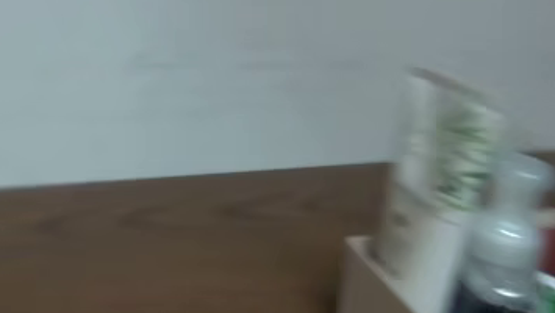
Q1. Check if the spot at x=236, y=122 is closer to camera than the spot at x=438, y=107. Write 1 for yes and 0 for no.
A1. 0

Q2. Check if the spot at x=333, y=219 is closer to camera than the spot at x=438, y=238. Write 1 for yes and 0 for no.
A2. 0

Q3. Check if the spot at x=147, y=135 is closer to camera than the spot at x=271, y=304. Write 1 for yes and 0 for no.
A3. 0

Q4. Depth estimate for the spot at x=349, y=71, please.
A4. 66.0cm.

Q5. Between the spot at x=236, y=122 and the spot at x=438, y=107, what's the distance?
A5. 37.6cm.

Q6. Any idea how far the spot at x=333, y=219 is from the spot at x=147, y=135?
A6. 24.1cm.

